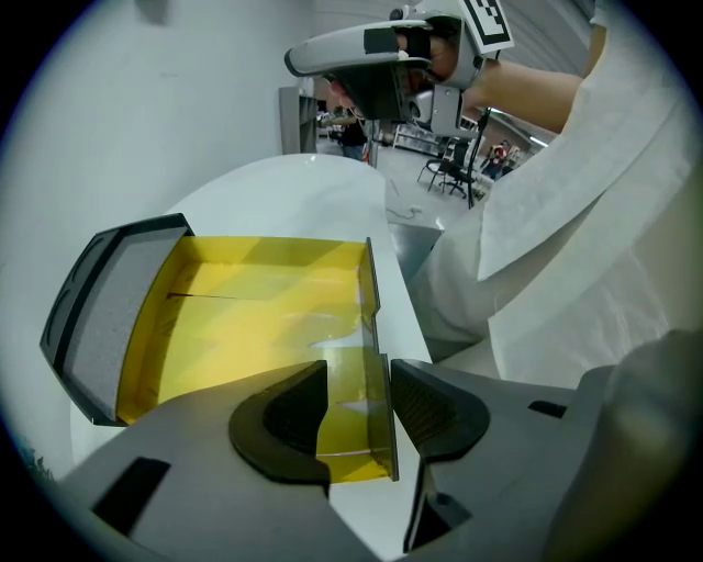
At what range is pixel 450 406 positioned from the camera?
4.5cm

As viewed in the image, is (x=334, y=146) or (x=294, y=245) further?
(x=334, y=146)

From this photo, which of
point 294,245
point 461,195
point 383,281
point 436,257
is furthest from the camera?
point 461,195

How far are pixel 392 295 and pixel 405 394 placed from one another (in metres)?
0.12

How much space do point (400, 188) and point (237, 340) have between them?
2.73 meters

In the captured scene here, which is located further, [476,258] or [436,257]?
[436,257]

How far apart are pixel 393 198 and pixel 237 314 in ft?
7.63

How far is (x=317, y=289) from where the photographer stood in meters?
0.18

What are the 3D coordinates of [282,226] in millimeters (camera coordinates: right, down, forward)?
(-110, -81, 237)

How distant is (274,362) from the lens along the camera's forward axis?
13.4 centimetres

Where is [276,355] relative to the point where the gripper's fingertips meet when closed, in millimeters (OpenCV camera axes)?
(-80, 16, 27)

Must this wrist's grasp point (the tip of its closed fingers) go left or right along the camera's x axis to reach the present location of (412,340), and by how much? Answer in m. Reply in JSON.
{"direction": "right", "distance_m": 0.051}

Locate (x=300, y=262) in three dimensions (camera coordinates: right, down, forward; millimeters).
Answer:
(-63, -20, 188)

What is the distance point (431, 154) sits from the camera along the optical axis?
343.2 centimetres

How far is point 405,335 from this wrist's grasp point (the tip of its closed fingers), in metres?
0.07

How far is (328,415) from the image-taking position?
11.4cm

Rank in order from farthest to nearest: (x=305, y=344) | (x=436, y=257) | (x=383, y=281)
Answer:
(x=436, y=257) > (x=383, y=281) > (x=305, y=344)

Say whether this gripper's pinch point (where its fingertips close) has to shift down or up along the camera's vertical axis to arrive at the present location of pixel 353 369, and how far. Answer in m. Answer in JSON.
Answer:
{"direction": "down", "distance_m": 0.028}

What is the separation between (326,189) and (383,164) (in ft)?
11.15

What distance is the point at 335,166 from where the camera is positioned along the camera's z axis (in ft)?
1.37

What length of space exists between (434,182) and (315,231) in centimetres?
344.1

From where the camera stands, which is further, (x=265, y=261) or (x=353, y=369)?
(x=265, y=261)

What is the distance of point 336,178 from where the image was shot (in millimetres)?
362

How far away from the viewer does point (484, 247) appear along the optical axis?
0.543ft

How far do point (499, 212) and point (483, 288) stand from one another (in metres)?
0.10

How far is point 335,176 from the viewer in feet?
1.22

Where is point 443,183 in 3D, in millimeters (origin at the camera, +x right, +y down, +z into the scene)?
(1594, -1731, 2543)
